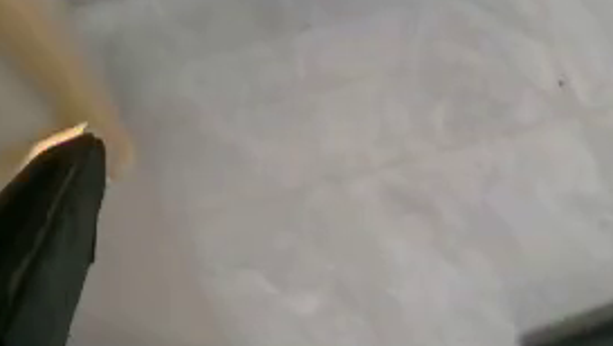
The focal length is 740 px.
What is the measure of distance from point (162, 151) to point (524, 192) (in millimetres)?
402

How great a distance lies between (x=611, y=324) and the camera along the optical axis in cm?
75.6

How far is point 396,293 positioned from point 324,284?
3.04 inches

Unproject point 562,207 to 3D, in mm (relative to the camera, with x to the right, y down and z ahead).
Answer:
(285, 39, 808)

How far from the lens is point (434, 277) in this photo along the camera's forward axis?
0.783m

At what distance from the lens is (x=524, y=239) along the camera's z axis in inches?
31.38

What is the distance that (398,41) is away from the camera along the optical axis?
841 mm

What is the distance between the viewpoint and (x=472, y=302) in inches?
30.68

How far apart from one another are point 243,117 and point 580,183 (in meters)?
0.385

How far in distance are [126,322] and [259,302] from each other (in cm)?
13.7

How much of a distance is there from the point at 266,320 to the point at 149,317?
120mm

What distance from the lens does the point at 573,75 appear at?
2.777 feet

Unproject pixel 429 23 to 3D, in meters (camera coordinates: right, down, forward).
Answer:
(0.143, -0.174, 0.849)

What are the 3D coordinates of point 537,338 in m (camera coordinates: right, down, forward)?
(0.248, 0.178, 0.778)

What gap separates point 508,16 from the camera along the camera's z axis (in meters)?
0.857

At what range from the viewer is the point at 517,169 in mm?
818

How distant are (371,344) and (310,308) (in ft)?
0.241

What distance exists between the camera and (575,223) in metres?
0.804
